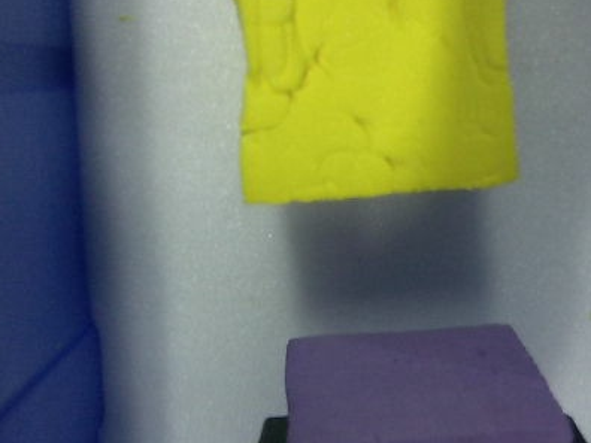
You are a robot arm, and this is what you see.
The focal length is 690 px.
How much distance separates the camera from point [512, 422]?
=> 5.1 inches, roughly.
what is distance between point [76, 137] and point [512, 422]
=> My estimate is 5.7 inches.
Estimate depth: point [76, 137].
=> The depth is 8.1 inches.
If you measured straight from point [175, 321] to point [106, 230] with a ruler, what would you get?
=> I get 1.4 inches.
I want to know how far point [242, 418] is from the camera.
=> I'd estimate 8.8 inches.
